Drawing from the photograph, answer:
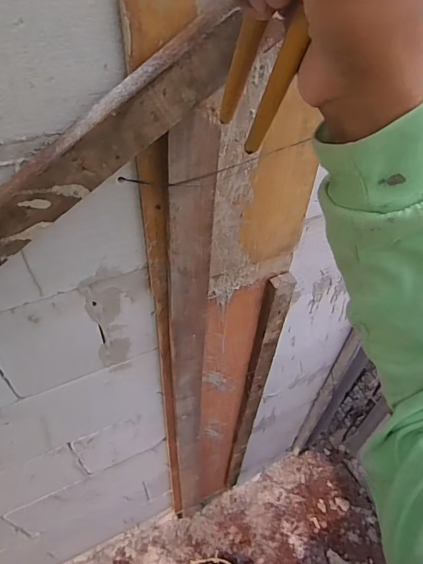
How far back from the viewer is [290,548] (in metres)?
1.331

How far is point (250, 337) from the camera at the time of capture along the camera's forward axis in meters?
0.768

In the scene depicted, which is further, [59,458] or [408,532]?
[59,458]

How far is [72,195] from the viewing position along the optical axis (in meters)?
0.359

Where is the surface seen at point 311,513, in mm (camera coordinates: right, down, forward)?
(363, 840, 1410)

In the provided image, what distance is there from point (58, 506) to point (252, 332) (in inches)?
25.16

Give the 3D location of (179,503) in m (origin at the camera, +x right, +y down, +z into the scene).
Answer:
(-0.108, 0.744, 1.305)

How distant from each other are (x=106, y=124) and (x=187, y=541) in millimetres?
1437

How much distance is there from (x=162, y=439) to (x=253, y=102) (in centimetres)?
79.1

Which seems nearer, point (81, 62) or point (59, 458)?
point (81, 62)

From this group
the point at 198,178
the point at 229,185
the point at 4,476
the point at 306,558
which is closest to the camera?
the point at 198,178

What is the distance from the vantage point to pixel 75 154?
33.5 centimetres

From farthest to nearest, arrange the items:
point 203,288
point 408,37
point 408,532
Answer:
point 203,288, point 408,532, point 408,37

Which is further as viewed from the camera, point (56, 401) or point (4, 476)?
point (4, 476)

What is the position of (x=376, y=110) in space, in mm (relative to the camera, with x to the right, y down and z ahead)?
(77, -80, 181)

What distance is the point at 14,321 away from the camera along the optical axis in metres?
0.487

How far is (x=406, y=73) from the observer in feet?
0.540

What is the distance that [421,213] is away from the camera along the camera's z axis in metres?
0.194

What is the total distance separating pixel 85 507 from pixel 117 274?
0.793 metres

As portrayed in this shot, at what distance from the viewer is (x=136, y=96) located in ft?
1.048

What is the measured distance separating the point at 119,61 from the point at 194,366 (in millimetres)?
501

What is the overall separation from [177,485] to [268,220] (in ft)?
3.163

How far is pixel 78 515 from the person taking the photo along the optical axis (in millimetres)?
1012
